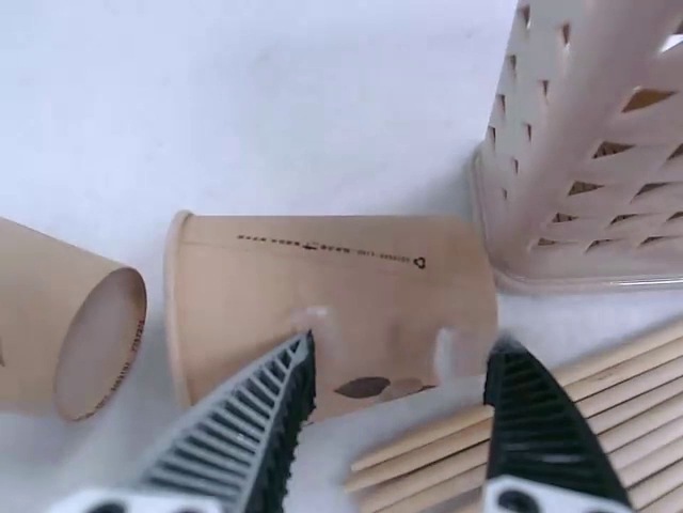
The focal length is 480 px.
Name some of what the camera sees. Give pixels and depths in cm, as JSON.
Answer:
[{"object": "fallen cup", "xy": [319, 288], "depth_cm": 12.5}]

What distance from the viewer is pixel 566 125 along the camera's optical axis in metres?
0.108

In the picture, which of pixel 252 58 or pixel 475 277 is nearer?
pixel 475 277

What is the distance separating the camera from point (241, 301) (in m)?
0.118

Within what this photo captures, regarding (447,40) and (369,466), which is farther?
(447,40)

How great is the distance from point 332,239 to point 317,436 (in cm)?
7.7

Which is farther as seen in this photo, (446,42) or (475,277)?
(446,42)

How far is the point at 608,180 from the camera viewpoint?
0.116 meters

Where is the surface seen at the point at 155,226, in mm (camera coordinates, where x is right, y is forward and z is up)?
(-79, 205, 13)

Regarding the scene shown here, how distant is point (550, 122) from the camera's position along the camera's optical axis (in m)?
0.114

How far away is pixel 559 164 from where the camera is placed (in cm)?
11.7

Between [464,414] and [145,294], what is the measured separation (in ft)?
0.400

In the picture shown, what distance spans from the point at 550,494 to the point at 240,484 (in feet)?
0.165

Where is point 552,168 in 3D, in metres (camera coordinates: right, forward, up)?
(0.052, 0.121, 0.022)

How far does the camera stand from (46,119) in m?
0.232

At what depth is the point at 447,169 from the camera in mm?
205

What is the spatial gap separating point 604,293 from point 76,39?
0.911 feet

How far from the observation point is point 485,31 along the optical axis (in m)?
0.231
